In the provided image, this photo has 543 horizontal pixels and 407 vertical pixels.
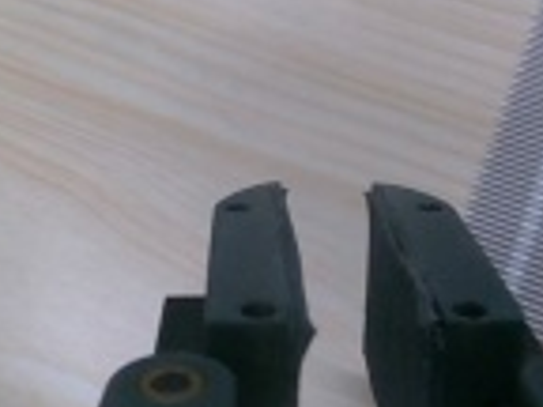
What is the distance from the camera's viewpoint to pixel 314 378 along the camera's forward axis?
0.147m

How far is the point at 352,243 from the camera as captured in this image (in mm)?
162

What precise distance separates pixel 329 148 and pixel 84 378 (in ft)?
0.227

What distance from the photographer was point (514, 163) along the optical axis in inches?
6.73

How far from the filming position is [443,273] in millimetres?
81

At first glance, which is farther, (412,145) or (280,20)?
(280,20)

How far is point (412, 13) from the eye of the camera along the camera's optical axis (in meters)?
0.197

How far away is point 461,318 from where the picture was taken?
74 mm

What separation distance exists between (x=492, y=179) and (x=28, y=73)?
0.352 feet

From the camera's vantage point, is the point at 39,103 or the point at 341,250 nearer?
the point at 341,250

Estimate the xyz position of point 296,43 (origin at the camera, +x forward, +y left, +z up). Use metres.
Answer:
(0.193, -0.006, 0.038)

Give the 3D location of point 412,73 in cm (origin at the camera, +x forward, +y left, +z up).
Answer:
(18.6, -3.2, 2.9)

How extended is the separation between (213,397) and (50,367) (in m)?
0.091

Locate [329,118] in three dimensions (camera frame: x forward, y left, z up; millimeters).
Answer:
(180, -13, 19)

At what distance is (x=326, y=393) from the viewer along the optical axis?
146 mm

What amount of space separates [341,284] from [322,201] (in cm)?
1.9

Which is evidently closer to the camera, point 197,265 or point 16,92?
point 197,265

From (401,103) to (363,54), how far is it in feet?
0.055

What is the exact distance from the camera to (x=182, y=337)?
0.083 metres

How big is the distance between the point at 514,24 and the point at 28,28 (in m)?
0.116

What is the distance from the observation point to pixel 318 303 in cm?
15.5
